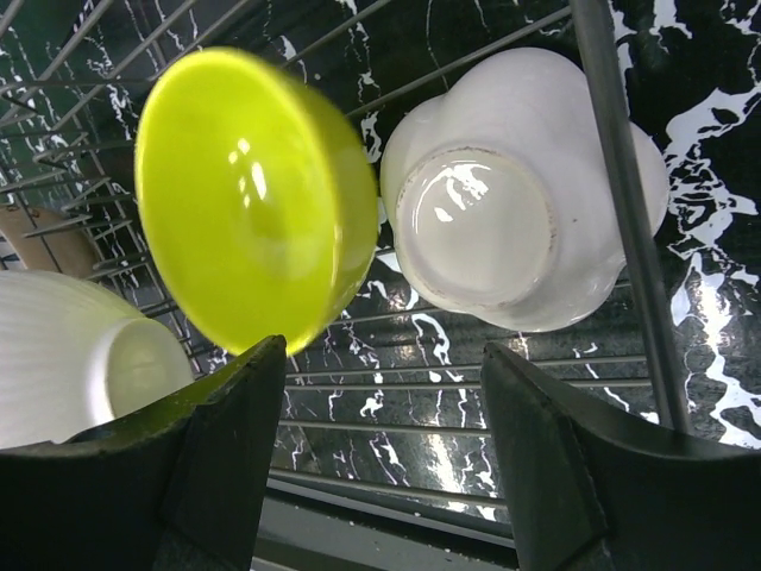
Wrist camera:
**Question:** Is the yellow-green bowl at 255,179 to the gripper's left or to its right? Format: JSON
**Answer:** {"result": "left"}

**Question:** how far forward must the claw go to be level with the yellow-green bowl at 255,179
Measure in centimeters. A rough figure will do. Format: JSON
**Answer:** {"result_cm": 9}

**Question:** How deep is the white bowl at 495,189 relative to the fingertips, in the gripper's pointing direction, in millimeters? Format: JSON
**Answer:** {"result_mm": 27}

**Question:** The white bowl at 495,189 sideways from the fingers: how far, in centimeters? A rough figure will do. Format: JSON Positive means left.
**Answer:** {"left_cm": -3}

